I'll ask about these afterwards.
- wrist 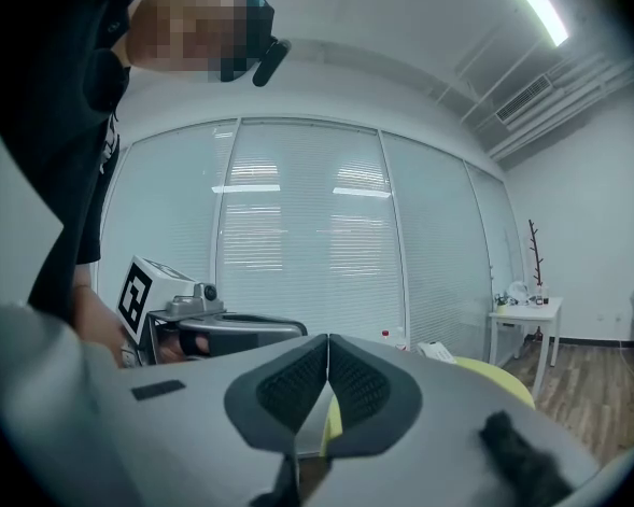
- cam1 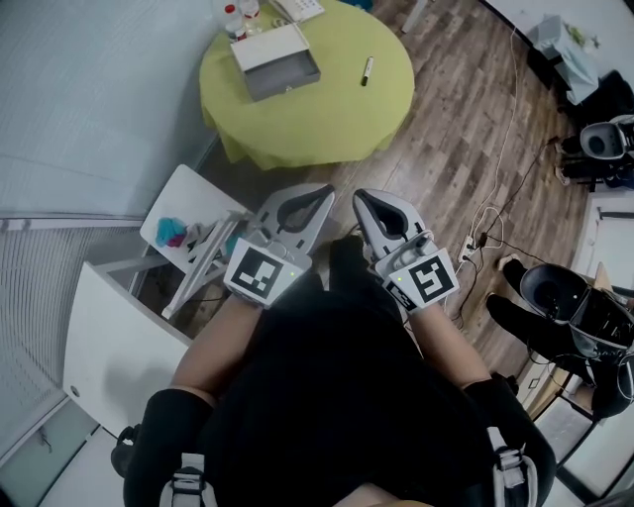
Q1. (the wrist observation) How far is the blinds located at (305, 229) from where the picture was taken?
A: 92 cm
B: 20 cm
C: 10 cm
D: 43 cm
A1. A

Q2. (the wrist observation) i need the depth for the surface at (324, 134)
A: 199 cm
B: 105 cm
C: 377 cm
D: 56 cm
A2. B

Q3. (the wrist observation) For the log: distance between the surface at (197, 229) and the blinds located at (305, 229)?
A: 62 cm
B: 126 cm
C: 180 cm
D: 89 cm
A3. A

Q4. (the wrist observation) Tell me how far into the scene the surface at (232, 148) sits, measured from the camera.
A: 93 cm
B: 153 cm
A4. A

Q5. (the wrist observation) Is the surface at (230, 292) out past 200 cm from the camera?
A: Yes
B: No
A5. B

